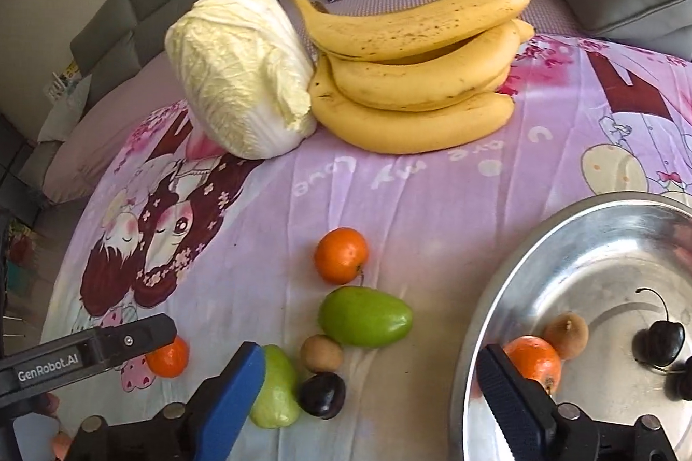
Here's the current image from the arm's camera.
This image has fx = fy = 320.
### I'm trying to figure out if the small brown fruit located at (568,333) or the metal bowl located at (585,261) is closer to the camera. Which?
The small brown fruit is the nearer one.

